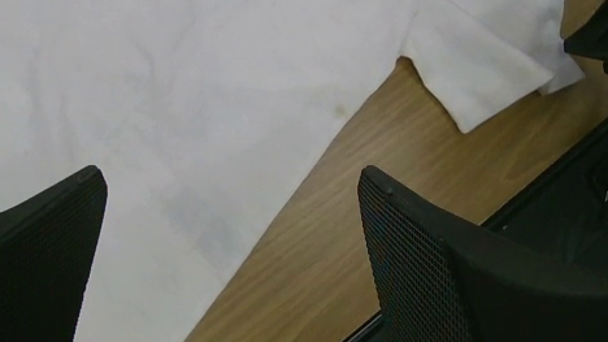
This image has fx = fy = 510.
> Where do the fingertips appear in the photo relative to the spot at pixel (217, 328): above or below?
above
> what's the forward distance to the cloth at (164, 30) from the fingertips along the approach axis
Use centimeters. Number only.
19.4
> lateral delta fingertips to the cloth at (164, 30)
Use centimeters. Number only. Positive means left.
5.4
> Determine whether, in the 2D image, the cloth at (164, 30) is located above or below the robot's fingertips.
above
